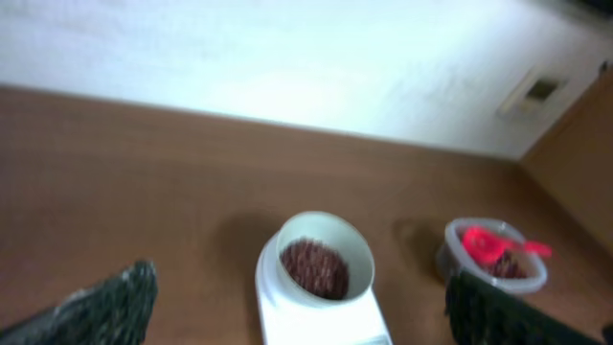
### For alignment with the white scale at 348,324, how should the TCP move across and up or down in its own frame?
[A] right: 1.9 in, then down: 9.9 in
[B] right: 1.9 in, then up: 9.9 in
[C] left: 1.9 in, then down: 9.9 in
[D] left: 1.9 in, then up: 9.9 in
[A]

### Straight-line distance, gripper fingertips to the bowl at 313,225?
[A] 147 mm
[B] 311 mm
[B]

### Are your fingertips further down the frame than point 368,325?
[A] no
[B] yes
[A]

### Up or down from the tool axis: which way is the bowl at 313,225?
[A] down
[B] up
[A]

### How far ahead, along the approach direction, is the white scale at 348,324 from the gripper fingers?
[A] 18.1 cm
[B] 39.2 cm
[A]

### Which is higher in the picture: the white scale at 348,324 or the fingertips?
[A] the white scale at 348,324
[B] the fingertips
[B]

